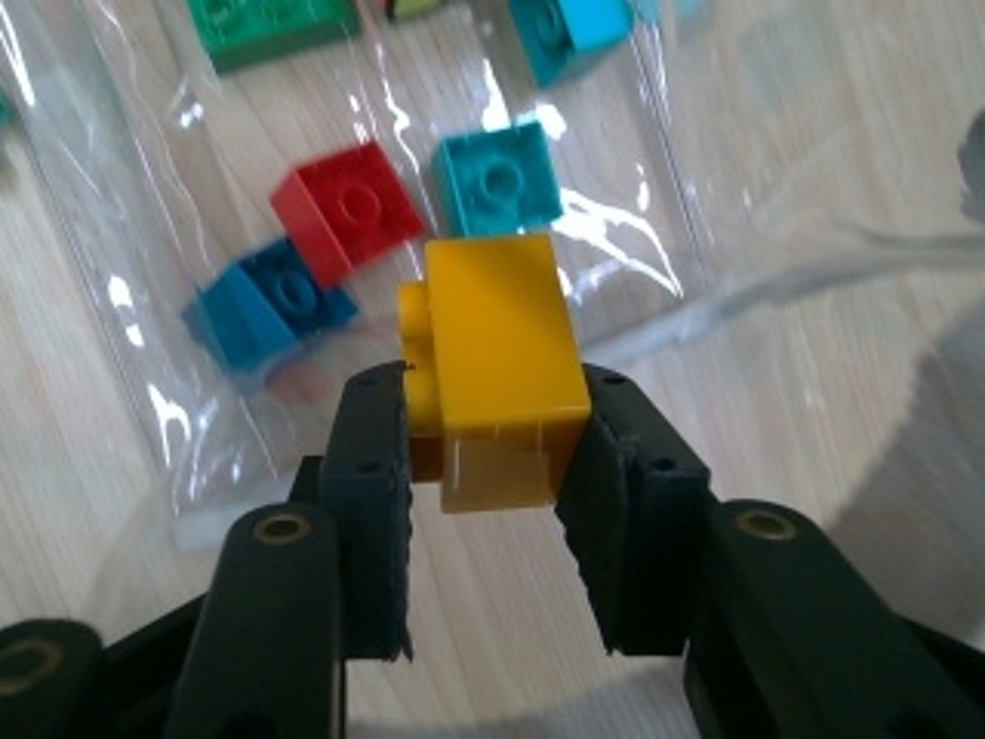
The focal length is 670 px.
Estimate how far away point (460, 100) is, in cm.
21.6
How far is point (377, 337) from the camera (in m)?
0.216
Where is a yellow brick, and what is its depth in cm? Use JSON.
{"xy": [494, 361], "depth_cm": 9.0}
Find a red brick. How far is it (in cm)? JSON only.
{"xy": [349, 201], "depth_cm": 18.7}
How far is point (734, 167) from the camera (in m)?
0.238
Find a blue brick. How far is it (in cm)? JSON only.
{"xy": [263, 309], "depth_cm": 17.9}
